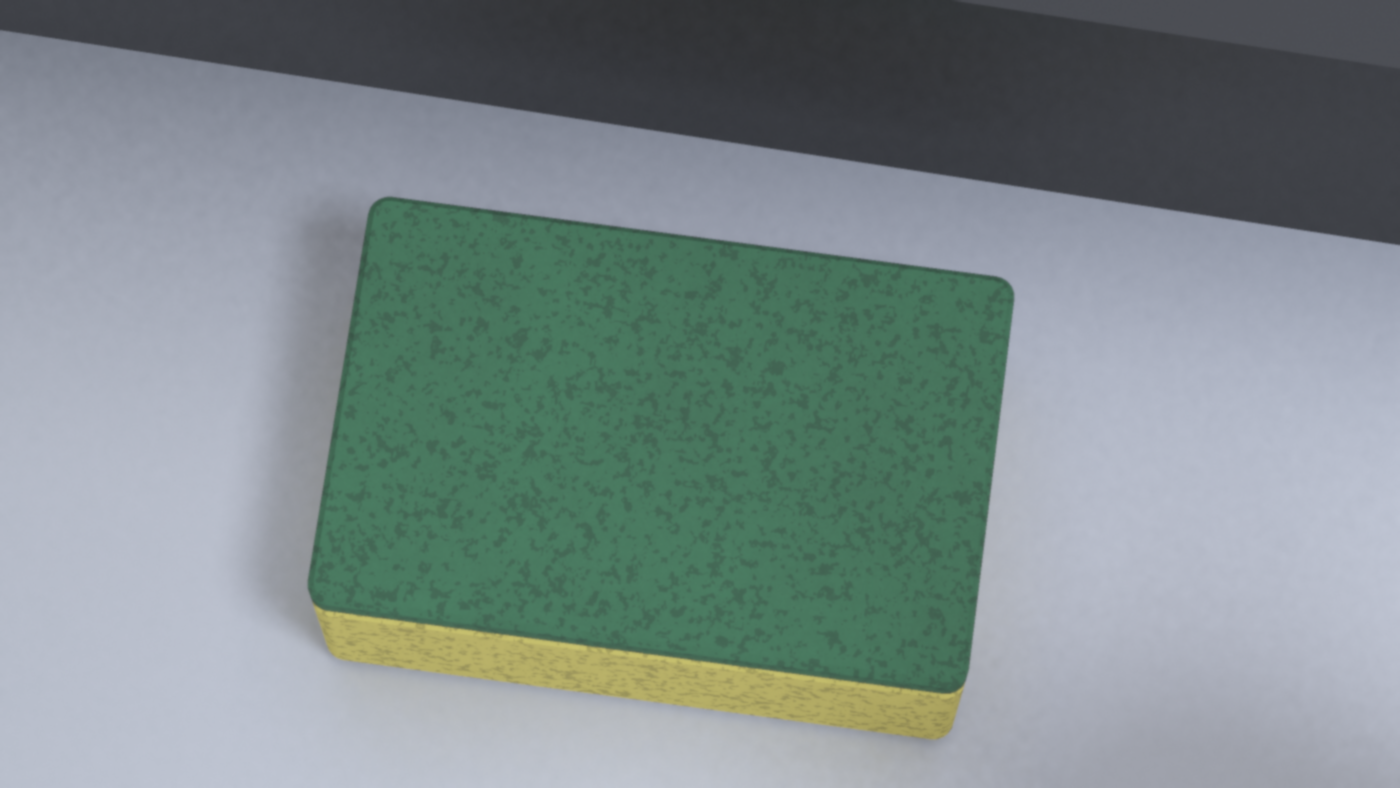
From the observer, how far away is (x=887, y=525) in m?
0.646

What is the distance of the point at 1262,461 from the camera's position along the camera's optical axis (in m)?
0.689

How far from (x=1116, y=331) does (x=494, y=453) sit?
10.6 cm

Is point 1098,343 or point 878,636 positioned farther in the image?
point 1098,343

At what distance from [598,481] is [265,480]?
6.6 centimetres

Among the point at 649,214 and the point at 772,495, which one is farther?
the point at 649,214

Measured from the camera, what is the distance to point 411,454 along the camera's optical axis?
648 millimetres

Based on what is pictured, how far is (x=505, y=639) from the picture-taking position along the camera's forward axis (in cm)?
64.9

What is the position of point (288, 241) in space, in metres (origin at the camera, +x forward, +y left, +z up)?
(0.698, 0.064, 0.024)

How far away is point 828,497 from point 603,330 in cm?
4.1

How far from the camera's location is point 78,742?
67.7 centimetres

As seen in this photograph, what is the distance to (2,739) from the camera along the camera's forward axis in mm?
677

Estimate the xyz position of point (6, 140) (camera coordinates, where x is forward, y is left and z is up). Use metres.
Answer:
(0.703, 0.108, 0.040)

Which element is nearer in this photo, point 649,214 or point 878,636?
point 878,636

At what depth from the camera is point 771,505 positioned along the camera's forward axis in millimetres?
646

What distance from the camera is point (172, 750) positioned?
676 mm
